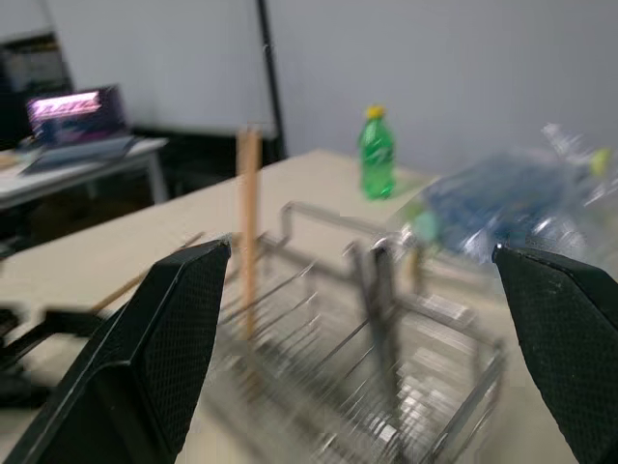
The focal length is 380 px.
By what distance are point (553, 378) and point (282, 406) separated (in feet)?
0.722

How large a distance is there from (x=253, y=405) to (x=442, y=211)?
30.8 cm

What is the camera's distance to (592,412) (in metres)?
0.066

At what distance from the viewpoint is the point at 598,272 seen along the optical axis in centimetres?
7.2

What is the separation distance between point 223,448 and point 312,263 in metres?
0.157

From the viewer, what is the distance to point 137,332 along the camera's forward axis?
6.1 centimetres

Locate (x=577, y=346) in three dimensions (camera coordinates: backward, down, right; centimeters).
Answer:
(-6.9, 2.1, 5.0)

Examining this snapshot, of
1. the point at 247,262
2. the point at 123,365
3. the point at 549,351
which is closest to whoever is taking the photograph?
the point at 123,365

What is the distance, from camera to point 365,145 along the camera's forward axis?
659mm

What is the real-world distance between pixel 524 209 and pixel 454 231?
85mm

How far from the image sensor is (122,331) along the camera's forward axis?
61mm

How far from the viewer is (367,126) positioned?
657 mm

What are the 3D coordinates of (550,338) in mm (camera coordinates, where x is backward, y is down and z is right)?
(-77, 22, 50)

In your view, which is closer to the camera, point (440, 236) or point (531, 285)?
point (531, 285)

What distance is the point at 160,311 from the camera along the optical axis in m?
0.065

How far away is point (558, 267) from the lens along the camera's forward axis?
0.076 m

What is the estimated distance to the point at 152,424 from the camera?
0.062 meters

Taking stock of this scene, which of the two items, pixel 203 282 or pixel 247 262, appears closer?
pixel 203 282

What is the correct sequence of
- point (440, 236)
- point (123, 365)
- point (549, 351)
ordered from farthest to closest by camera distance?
point (440, 236) → point (549, 351) → point (123, 365)

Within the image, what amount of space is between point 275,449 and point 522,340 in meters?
0.249

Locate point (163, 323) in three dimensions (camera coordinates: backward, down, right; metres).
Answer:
(-0.064, 0.015, -0.023)
